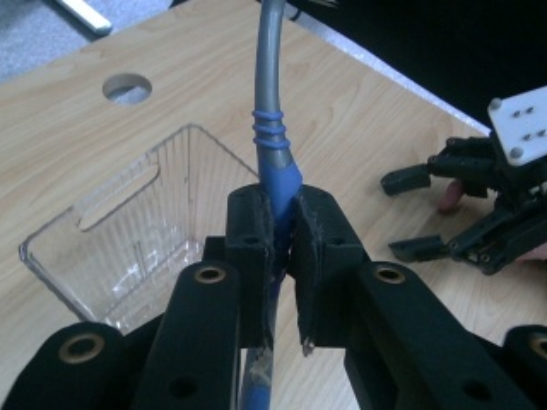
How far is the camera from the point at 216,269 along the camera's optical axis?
0.242ft

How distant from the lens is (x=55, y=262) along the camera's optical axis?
0.17m

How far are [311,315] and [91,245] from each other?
14.6 cm

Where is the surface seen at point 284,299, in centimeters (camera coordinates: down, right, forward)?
(7.1, 0.8, 28.0)

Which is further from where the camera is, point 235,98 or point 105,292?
point 235,98

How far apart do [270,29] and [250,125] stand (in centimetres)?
28.5

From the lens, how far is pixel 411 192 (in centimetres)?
36.8

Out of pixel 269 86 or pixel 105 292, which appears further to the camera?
pixel 105 292

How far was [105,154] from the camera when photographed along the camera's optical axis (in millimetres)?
320

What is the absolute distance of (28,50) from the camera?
47.04 inches

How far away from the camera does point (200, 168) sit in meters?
0.23

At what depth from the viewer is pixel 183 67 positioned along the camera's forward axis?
40.5 centimetres

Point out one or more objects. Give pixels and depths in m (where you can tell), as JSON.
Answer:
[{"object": "blue handle", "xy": [279, 231]}, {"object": "box", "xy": [129, 231], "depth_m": 0.211}]

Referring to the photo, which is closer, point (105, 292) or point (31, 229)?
point (105, 292)

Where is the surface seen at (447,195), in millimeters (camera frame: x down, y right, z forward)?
(-8, 155, 347)

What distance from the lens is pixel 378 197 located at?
357mm

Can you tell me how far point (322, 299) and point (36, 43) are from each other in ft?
5.02

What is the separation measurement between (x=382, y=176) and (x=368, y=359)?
1.038ft
